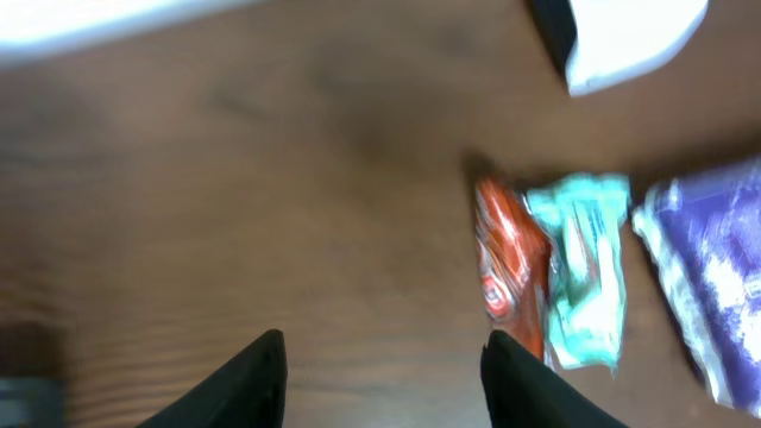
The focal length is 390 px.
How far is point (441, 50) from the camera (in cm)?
31.2
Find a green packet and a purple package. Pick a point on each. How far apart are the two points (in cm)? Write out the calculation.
Green packet: at (577, 208), depth ≈ 23.9 cm
Purple package: at (696, 221), depth ≈ 22.0 cm
Offset in the image plane ≈ 6.0 cm
Depth offset = 23.9 - 22.0 = 1.9 cm
Straight-line distance = sqrt(offset in the image plane^2 + depth offset^2) = sqrt(6.0^2 + 1.9^2) = 6.3 cm
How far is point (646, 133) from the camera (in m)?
0.28
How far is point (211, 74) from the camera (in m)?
0.33
